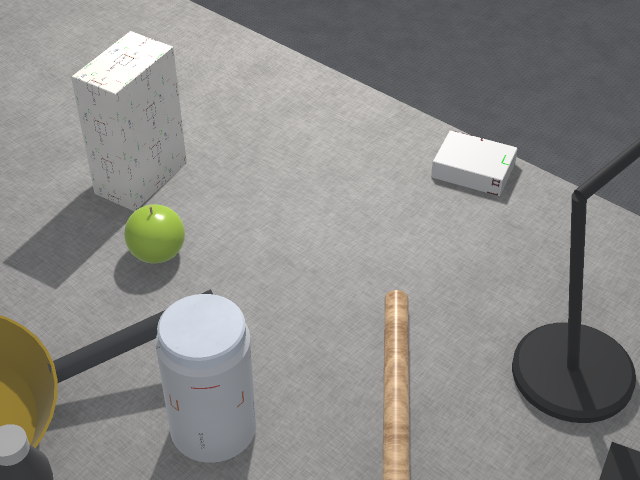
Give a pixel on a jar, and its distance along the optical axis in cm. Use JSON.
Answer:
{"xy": [207, 377], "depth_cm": 89.8}

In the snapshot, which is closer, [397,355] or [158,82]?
[397,355]

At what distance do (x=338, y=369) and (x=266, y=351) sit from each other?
7.7 cm

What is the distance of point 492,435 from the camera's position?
1015mm

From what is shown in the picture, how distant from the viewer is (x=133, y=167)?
3.934 feet

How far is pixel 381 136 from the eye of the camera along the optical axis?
52.56 inches

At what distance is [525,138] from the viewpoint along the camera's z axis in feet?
9.242

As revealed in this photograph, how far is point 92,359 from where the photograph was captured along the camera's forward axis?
102.2 cm

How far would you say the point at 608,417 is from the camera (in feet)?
3.353

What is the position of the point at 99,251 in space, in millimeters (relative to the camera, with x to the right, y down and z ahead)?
(-247, 13, 1190)

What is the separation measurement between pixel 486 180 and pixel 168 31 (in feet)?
1.745

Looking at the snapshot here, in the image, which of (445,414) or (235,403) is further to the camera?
(445,414)

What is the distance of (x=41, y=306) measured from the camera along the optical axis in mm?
1132

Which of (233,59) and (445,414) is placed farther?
(233,59)

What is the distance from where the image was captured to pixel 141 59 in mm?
1160

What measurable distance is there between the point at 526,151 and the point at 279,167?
1.606 m

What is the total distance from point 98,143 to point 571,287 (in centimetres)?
55.4

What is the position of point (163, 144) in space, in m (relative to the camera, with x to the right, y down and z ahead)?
(-0.182, -0.111, 1.236)
